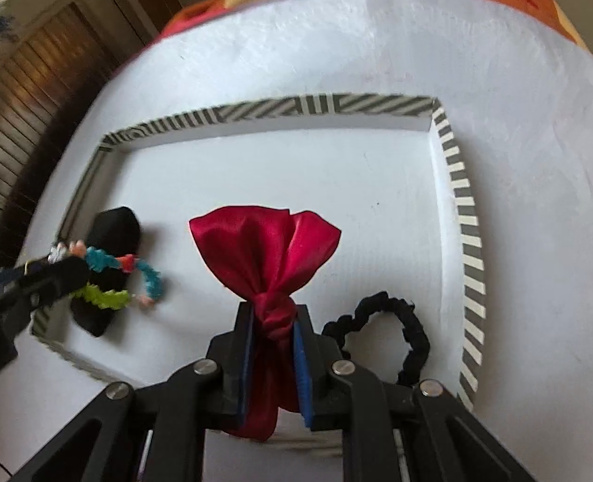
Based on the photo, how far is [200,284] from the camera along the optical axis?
193mm

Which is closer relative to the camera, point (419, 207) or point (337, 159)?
point (419, 207)

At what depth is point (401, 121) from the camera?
0.668 ft

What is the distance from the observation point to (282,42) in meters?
0.24

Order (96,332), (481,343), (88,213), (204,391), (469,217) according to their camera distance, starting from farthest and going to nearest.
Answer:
(88,213) → (96,332) → (469,217) → (481,343) → (204,391)

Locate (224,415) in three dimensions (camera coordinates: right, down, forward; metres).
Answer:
(-0.018, 0.047, 0.065)

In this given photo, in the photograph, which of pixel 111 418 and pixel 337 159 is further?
pixel 337 159

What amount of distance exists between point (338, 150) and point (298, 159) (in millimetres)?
32

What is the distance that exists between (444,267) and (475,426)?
0.406ft

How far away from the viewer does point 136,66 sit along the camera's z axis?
0.31 m

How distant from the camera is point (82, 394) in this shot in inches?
6.76

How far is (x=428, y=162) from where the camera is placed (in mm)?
197

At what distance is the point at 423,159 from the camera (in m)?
0.20

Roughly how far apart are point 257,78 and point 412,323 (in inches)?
9.83

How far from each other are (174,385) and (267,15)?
347 millimetres

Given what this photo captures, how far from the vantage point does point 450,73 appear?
0.20 m

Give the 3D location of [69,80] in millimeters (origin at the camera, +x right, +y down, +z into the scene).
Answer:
(-428, -314, 357)

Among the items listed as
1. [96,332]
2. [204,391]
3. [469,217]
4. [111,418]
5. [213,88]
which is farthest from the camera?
[213,88]

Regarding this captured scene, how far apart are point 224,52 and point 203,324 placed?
0.28 meters

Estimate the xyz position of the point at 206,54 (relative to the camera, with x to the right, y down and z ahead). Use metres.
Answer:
(-0.099, -0.216, 0.269)

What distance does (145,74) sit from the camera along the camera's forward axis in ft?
0.98

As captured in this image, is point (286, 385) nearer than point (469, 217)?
Yes

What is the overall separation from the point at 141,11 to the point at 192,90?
1.509 ft
